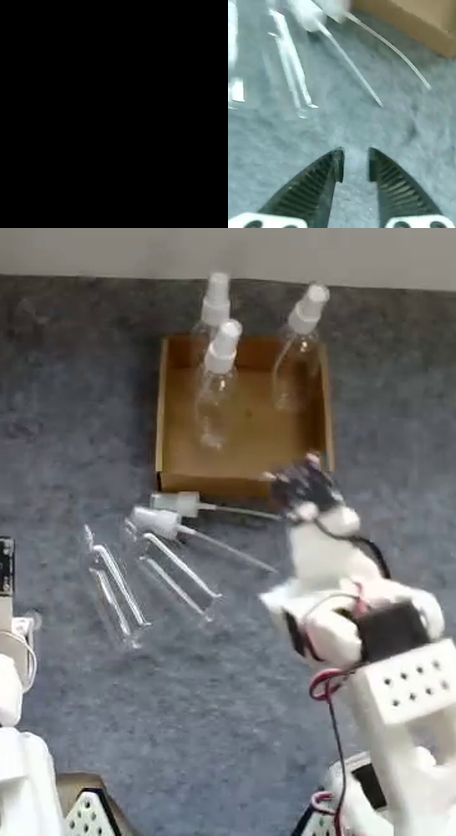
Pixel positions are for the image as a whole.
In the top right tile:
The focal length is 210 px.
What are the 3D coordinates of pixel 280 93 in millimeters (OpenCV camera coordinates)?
(-58, -19, 213)

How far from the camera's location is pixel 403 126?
0.673ft

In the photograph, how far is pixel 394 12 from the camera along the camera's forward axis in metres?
0.181

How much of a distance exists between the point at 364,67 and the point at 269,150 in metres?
0.120

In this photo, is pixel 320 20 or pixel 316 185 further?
pixel 320 20

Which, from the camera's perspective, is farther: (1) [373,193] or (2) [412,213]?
(1) [373,193]

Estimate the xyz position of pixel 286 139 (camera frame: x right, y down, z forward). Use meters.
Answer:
(-0.052, 0.024, 0.209)

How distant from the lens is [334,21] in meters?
0.213

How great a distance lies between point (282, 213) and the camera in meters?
0.081

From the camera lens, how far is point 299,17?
196 millimetres

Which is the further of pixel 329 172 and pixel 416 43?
pixel 416 43

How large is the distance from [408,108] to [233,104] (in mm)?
167

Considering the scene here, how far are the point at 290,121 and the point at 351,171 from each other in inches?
2.99

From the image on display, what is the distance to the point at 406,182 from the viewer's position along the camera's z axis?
95mm

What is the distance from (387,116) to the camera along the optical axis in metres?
0.207

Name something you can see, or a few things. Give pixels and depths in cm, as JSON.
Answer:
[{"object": "loose spray tops", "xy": [311, 9], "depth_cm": 19.4}]

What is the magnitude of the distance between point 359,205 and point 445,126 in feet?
0.371

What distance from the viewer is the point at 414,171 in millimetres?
203
